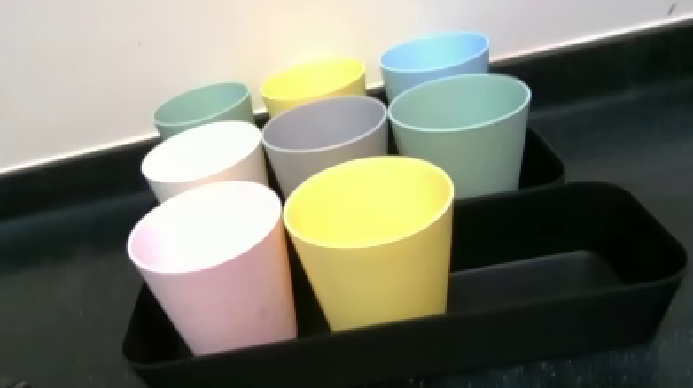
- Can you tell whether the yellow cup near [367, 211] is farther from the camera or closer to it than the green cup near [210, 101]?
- Closer
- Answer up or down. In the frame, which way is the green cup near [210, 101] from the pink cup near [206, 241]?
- Up
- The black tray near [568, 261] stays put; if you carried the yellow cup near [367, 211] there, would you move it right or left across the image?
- Right
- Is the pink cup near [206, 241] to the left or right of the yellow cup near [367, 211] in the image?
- Left
